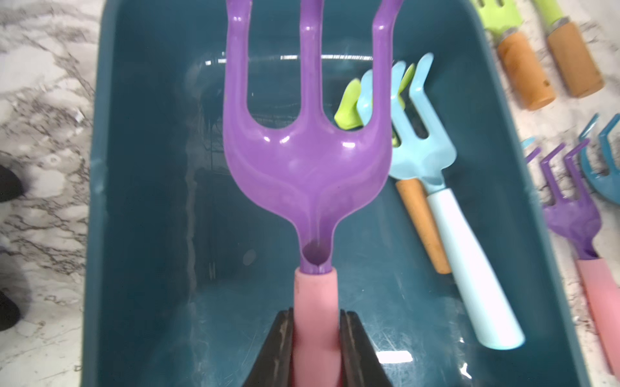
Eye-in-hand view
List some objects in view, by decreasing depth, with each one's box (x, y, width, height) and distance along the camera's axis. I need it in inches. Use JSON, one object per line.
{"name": "green garden fork", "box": [471, 0, 84, 110], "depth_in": 10.4}
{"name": "light blue garden fork", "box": [357, 53, 168, 297], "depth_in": 5.6}

